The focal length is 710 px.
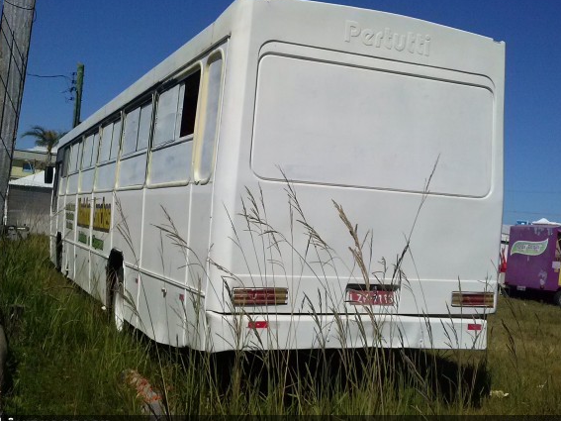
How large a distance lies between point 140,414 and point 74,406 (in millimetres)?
515

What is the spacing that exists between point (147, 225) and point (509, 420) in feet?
12.3

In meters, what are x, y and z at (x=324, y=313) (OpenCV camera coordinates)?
(0.33, 0.78, 5.39)

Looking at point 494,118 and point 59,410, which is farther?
point 494,118

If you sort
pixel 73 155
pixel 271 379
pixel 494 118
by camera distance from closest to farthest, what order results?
pixel 271 379
pixel 494 118
pixel 73 155

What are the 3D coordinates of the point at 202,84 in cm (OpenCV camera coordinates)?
(-65, -105, 595)

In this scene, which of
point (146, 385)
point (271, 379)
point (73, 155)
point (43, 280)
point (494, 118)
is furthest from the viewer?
point (73, 155)

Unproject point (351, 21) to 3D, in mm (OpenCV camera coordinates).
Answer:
(560, -1487, 5607)

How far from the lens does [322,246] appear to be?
526 centimetres

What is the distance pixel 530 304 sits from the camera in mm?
20740

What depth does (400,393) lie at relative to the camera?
155 inches

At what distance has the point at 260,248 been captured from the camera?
17.0ft

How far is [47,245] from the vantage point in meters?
10.6

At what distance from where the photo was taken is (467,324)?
19.2ft

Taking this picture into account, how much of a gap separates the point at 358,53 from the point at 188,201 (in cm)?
181

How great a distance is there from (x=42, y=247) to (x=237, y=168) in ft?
19.5

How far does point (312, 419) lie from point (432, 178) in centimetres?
272

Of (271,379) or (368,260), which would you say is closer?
(271,379)

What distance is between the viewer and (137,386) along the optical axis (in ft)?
16.9

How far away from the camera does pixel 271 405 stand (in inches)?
152

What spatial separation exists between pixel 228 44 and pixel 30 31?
2141mm

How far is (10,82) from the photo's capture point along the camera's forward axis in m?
3.37
